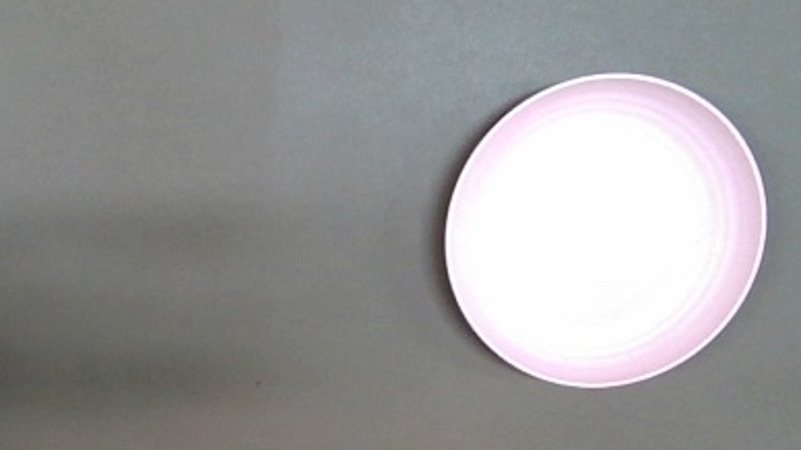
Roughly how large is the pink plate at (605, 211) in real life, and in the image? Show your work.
Real size ~ 19.7 cm
Opposite edges: (446, 231), (764, 231)
Size in pixels = 764 - 446 = 318 px
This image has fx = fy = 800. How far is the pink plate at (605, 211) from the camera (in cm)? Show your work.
Distance from the camera = focal length * real size / size in pixels = 800 * 19.7 / 318 = 49.6 cm
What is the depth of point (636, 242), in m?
0.515
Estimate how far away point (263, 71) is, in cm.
51.8
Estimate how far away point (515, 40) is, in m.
0.502
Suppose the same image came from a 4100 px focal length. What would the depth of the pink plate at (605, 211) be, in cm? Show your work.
Distance from the camera = focal length * real size / size in pixels = 4100 * 19.7 / 318 = 254.0 cm
